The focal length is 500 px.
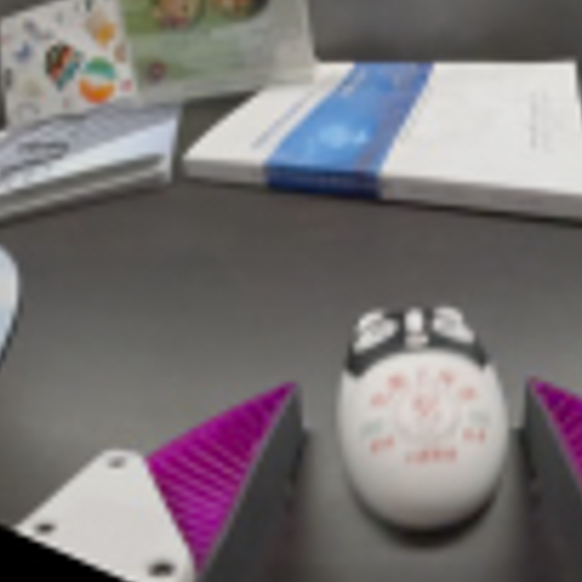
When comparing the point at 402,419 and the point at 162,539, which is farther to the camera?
the point at 402,419

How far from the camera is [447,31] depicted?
0.474 meters

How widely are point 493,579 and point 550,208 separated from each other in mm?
225

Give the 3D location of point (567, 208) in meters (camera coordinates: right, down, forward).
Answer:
(0.168, -0.047, 0.269)

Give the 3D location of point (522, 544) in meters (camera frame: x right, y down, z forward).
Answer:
(0.073, 0.094, 0.145)

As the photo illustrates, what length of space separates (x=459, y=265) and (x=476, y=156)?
0.305 ft

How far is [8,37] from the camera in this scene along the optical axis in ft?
1.690

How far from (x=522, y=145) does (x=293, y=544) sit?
0.958ft

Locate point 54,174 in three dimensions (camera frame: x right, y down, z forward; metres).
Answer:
(-0.221, -0.093, 0.411)

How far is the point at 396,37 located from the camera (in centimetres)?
49.1

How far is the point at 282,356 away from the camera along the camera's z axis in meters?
0.236

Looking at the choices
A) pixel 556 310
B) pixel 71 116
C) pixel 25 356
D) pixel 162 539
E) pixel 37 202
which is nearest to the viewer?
pixel 162 539

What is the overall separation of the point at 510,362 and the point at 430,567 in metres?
0.103

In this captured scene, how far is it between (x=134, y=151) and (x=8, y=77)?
310 millimetres

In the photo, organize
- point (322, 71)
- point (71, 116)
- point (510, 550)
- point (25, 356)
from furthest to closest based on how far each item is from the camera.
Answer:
point (71, 116) → point (322, 71) → point (25, 356) → point (510, 550)

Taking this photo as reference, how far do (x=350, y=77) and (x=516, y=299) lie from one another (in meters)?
0.311

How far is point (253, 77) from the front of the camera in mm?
475

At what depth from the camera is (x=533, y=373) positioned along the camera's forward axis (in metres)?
0.199

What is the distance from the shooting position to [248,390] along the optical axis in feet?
0.734

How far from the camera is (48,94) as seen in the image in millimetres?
549

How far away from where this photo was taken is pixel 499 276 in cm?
25.1

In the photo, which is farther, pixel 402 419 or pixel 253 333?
pixel 253 333

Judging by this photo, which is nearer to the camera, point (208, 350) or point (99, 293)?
point (208, 350)
